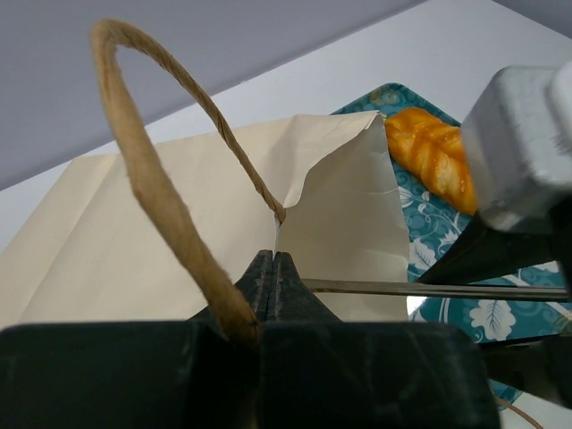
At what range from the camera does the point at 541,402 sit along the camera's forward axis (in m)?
0.311

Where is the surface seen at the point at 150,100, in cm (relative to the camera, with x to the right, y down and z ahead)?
(-20.3, -17.5, 51.3)

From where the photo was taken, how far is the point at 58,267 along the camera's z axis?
0.390m

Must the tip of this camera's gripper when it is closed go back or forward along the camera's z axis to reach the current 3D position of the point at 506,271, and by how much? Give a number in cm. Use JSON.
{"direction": "forward", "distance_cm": 5.2}

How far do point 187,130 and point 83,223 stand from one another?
0.642 ft

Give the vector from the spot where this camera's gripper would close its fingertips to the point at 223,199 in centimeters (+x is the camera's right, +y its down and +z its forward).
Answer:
(-6.2, -3.7, 22.1)

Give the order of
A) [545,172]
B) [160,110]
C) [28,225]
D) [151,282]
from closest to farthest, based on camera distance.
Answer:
[545,172] < [151,282] < [28,225] < [160,110]

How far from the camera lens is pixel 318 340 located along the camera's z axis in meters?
0.034

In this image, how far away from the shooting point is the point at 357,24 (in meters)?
0.633

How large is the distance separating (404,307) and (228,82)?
1.422 ft

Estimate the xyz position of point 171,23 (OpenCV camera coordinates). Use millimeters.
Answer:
(-153, -255, 452)

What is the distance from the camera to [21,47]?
0.382m

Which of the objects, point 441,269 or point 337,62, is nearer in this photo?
point 441,269

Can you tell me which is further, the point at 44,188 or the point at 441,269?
the point at 44,188

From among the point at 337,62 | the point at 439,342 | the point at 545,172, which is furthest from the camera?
the point at 337,62

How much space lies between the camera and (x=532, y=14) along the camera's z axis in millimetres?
669

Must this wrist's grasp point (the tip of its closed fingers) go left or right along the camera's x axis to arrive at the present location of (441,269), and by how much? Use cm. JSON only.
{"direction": "right", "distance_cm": 9.6}

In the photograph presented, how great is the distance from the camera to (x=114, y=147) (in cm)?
50.9

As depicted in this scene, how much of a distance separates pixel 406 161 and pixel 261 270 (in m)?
0.366

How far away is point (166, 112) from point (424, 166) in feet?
1.267

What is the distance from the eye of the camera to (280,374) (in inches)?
1.25

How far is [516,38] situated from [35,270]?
2.644 feet

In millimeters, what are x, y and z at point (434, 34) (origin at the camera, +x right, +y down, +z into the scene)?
(261, -330, 617)

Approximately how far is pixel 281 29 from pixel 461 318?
486 mm

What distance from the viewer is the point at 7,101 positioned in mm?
411

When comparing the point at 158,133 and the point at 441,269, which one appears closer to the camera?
the point at 441,269

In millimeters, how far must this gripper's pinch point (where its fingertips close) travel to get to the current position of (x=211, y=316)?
73
